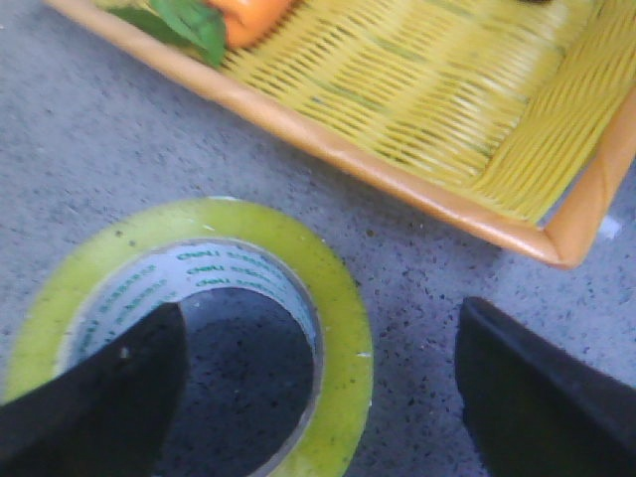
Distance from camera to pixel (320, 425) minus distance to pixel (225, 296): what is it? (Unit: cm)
-6.7 centimeters
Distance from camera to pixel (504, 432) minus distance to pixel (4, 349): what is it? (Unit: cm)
-10.7 centimeters
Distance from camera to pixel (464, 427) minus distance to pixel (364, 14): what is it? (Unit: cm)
-9.0 centimeters
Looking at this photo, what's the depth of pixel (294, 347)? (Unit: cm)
19.7 centimeters
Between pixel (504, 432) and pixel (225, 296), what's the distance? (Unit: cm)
13.8 centimeters
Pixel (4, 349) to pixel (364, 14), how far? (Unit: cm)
23.7 centimeters
